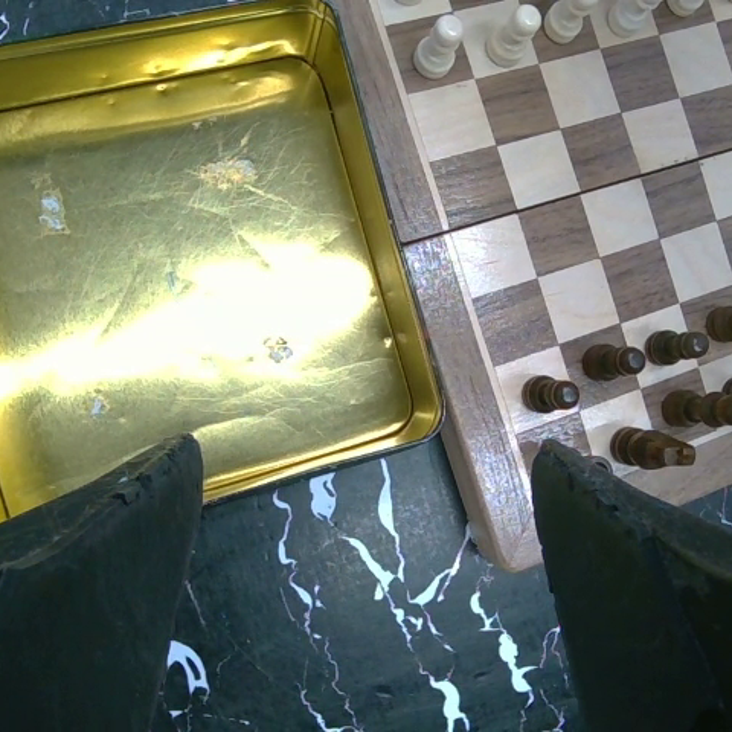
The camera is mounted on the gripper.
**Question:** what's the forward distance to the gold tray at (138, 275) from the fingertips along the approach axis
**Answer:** approx. 119 millimetres

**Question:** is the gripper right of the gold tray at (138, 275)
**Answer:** yes

